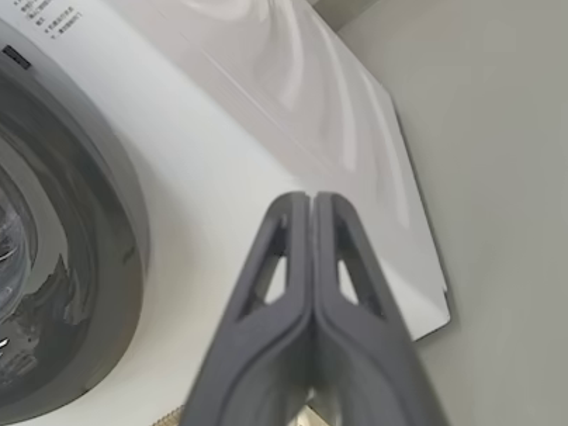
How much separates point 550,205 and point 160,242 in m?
0.370

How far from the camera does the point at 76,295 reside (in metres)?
0.551

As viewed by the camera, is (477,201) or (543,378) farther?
(477,201)

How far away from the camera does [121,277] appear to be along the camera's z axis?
0.525 meters

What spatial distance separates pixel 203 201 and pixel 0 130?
16.1 cm

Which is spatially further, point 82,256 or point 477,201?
point 477,201

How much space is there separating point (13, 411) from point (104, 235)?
0.799 feet

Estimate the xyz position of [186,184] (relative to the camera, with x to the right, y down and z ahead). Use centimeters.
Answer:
(-7.5, -2.2, 52.9)

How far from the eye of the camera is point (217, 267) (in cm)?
58.4

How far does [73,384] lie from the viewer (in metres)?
0.618

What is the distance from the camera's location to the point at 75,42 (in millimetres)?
449

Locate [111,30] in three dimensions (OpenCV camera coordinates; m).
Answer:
(-0.114, -0.120, 0.443)

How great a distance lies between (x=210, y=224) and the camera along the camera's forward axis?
55.5 centimetres

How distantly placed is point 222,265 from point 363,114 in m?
0.268

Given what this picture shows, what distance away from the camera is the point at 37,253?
54.9 cm

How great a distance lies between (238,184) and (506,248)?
29.3 cm

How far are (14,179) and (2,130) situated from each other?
0.174ft

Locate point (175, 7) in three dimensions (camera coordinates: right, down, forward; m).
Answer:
(-0.083, -0.155, 0.505)

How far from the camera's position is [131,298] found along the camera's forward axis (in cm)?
54.1

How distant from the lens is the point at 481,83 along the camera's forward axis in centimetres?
85.0
